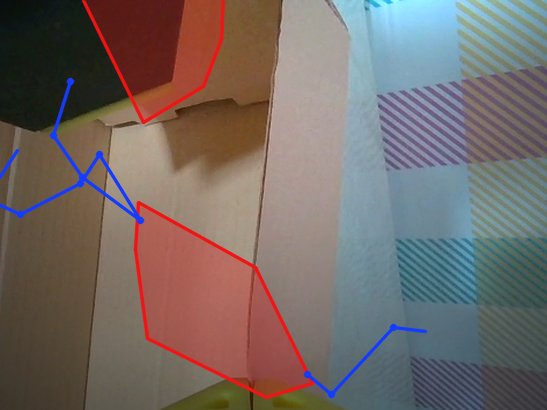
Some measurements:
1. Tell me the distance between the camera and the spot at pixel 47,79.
9.1 centimeters.
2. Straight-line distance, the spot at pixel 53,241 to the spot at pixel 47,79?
8.2 centimeters.
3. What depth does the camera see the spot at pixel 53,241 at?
15.6 centimeters.
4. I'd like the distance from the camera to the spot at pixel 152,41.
9.3 centimeters.
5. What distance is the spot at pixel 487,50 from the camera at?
45.9 centimeters.
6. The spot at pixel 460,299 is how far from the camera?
55.8 centimeters.
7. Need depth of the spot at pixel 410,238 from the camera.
55.9 centimeters.
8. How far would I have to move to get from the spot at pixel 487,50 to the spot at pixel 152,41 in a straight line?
44.8 centimeters.
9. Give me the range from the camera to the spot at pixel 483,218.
51.4 centimeters.
